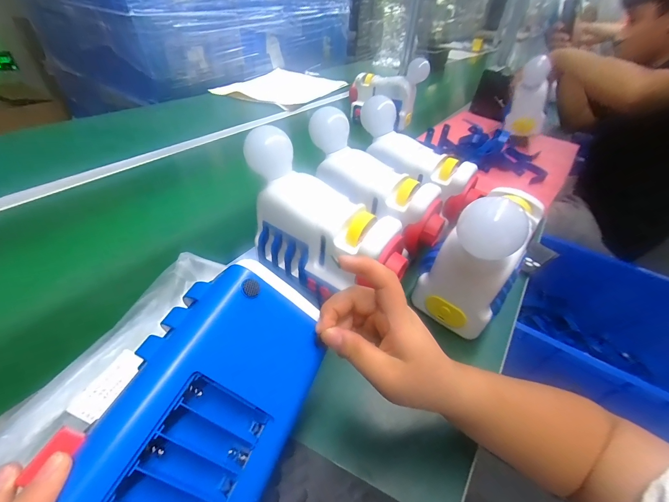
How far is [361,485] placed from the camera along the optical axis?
0.259 meters

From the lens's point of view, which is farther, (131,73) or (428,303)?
(131,73)

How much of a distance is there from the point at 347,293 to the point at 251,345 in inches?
2.99

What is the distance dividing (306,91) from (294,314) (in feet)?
3.960

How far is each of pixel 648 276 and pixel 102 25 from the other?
185.6 centimetres

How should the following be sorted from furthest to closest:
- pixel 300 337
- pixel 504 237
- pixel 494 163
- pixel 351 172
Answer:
pixel 494 163 > pixel 351 172 > pixel 504 237 > pixel 300 337

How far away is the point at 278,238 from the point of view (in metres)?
0.391

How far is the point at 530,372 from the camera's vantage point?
0.695m

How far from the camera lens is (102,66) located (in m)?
1.146

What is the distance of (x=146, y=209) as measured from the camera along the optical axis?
827mm

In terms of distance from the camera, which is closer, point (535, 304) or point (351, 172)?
point (351, 172)

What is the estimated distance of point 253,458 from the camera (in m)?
0.174

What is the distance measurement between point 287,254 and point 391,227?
142 millimetres

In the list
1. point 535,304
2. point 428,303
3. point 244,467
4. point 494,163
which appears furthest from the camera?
point 535,304

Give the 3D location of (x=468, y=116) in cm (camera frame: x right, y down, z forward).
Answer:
(47.6, -47.5, 103.3)

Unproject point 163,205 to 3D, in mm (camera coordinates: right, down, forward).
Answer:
(-502, -133, 853)

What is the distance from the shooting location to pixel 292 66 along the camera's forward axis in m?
1.521

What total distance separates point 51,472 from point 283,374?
0.375 feet

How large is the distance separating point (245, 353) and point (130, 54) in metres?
1.289

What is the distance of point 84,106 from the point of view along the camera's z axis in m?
1.522

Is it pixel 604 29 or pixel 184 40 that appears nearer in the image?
pixel 184 40

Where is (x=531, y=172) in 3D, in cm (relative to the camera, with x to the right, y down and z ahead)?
(48.3, -19.2, 71.5)

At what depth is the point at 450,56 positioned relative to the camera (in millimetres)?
2010
